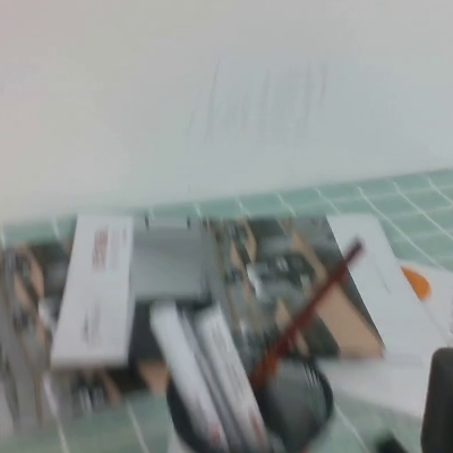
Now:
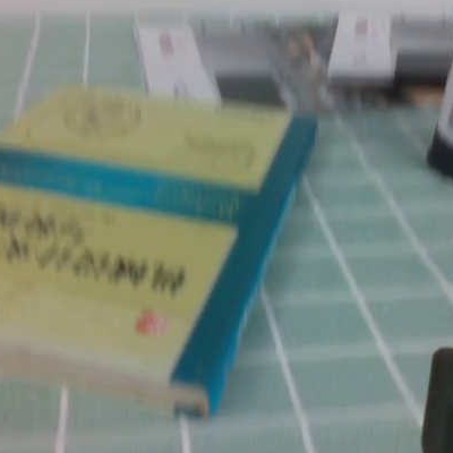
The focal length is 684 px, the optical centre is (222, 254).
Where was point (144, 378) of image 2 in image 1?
out of view
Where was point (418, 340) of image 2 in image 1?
out of view
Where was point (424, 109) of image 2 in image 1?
[160, 397]
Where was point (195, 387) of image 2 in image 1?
out of view
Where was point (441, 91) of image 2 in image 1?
hidden
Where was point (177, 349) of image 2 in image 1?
out of view
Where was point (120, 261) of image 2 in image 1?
out of view
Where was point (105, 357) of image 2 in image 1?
out of view
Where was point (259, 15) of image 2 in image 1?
out of view
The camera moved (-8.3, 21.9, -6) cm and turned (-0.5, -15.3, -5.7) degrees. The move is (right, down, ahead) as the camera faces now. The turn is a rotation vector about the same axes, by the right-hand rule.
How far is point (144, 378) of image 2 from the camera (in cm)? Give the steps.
Same point in image 1: out of view, so can't triangulate
Depth by eye ≈ 28.1 cm
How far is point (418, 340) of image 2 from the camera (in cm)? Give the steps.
Same point in image 1: out of view, so can't triangulate
Depth by eye ≈ 33.2 cm
